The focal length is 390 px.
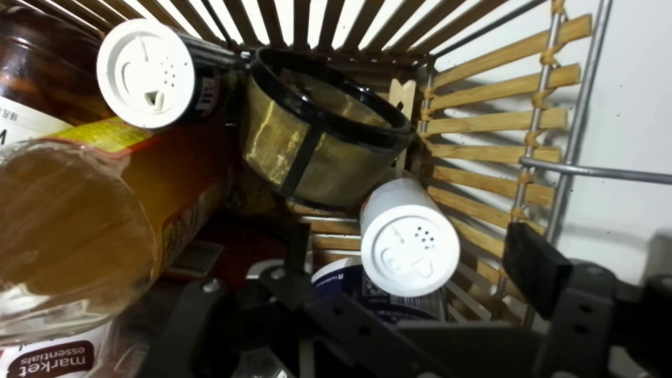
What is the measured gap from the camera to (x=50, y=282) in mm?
128

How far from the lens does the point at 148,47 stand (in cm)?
15.3

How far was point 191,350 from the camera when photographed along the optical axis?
85mm

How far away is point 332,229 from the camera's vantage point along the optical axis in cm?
27.1

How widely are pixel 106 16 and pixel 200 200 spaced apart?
111mm

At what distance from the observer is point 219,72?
17.6cm

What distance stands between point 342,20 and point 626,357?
326mm

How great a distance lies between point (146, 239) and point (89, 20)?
136mm

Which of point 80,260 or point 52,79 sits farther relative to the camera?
point 52,79

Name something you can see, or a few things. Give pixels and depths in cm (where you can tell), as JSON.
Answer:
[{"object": "white container", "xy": [409, 247], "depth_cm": 16.4}, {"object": "basket", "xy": [496, 122], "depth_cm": 19.0}, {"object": "mesh filter", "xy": [320, 153]}]

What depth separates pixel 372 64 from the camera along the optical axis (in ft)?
0.77

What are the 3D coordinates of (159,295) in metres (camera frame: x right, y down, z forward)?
(-0.087, 0.050, 0.187)

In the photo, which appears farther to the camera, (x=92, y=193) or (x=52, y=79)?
(x=52, y=79)

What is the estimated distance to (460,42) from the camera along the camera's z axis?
0.669 feet

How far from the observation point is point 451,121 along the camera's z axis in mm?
218

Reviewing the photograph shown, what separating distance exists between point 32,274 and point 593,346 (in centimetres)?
15.8

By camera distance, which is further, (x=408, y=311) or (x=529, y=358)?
(x=408, y=311)

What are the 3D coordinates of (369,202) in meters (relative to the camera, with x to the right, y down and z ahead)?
(0.016, 0.006, 0.192)
